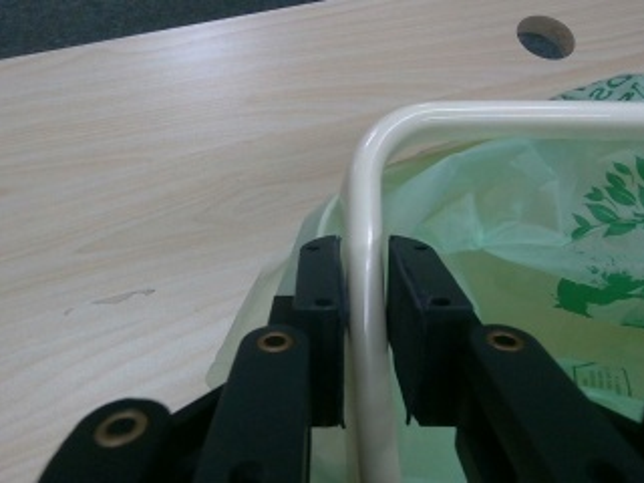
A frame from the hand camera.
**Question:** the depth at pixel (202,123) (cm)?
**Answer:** 30.9

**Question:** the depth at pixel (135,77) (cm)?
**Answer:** 32.2

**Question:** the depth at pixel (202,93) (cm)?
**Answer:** 32.0

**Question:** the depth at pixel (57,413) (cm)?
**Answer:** 23.2

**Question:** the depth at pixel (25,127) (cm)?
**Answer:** 30.0

